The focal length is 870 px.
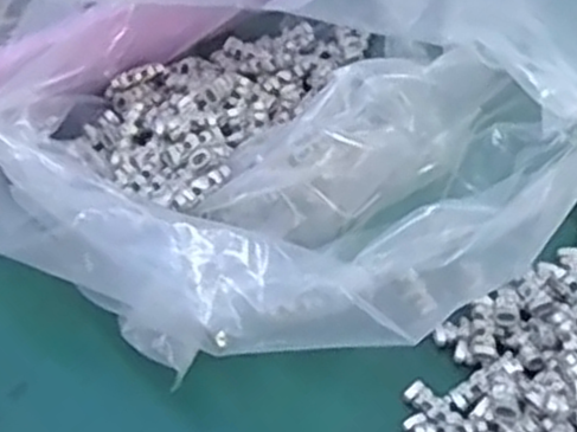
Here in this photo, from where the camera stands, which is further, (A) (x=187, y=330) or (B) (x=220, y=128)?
(B) (x=220, y=128)

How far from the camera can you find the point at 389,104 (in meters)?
0.385

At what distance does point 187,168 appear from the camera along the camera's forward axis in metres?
0.394

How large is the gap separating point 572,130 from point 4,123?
254 millimetres

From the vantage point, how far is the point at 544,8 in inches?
15.05

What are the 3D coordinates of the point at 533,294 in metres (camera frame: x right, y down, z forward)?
(0.111, 0.035, 0.395)

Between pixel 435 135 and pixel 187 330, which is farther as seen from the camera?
pixel 435 135

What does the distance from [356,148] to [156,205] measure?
0.093 meters

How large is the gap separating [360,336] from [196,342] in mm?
71

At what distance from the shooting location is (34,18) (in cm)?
39.9

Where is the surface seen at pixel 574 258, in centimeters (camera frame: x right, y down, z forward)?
(13.6, 2.0, 41.7)

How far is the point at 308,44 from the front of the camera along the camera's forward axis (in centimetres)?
51.2

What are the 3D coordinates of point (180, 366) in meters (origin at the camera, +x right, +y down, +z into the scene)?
(-0.045, 0.063, 0.367)

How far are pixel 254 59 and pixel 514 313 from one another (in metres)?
0.198

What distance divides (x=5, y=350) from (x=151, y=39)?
19.4cm

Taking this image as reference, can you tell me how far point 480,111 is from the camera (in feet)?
1.407

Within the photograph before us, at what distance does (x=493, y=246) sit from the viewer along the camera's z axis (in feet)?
1.164

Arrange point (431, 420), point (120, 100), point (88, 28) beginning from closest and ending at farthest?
point (431, 420) → point (88, 28) → point (120, 100)

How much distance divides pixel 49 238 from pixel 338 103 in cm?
13.7

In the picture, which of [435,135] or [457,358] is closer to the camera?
[457,358]

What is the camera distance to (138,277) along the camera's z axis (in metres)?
0.368

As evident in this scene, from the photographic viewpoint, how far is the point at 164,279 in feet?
1.204

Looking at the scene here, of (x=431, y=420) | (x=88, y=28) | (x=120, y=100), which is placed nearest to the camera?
(x=431, y=420)
